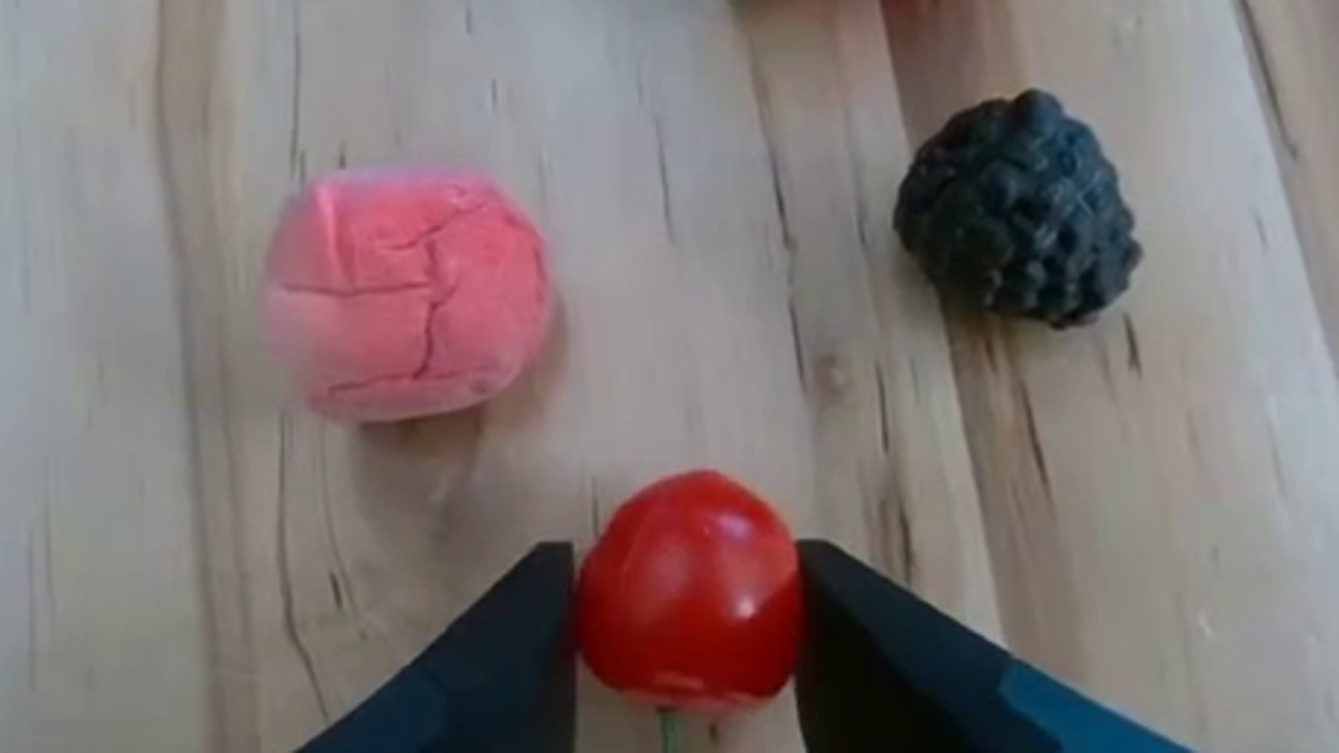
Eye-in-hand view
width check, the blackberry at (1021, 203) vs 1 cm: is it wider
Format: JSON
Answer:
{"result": true}
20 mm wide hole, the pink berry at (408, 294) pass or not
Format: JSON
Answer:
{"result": false}
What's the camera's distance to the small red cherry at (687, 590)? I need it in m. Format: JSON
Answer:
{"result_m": 0.092}
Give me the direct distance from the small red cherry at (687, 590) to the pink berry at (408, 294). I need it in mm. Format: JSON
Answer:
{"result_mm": 42}
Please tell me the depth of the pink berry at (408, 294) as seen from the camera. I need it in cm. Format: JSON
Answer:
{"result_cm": 10.0}
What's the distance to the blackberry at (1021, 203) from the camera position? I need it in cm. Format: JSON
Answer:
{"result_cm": 10.1}
